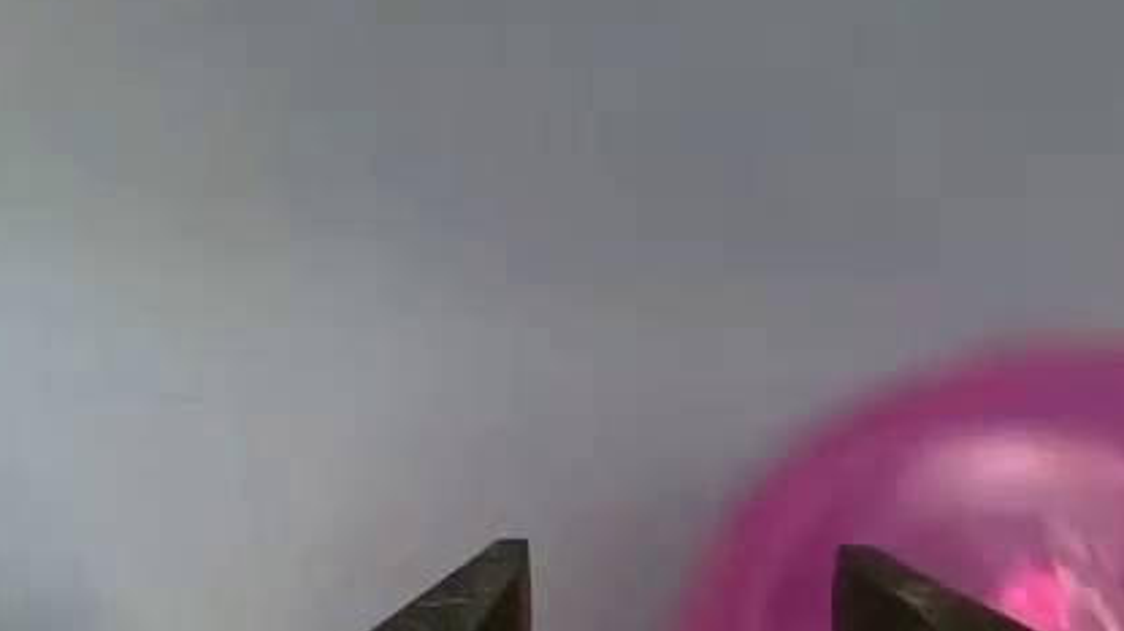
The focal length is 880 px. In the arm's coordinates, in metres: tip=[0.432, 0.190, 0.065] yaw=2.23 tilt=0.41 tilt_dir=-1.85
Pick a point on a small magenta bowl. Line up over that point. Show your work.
Small magenta bowl: at (1027, 561)
Where the gripper would land: (732, 510)
Error right in the picture ≈ 0.054 m
Error up in the picture ≈ -0.007 m
Picture right, in the arm's axes = (cos(yaw), sin(yaw)) = (cos(2.23), sin(2.23)) = (-0.612, 0.790)
Picture up, in the arm's axes = (-sin(yaw), cos(yaw)) = (-0.790, -0.612)
Move = error right · picture right + error up · picture up = 0.054 · (-0.612, 0.790) + (-0.007) · (-0.790, -0.612) = (-0.028, 0.047) m
Target = tip + move = (0.432, 0.190) + (-0.028, 0.047) = (0.404, 0.237) m
Distance to move = √((-0.028)² + 0.047²) = 0.055 m
Lined up before the move (within 0.02 m)? 0.055 ≥ 0.02, so no
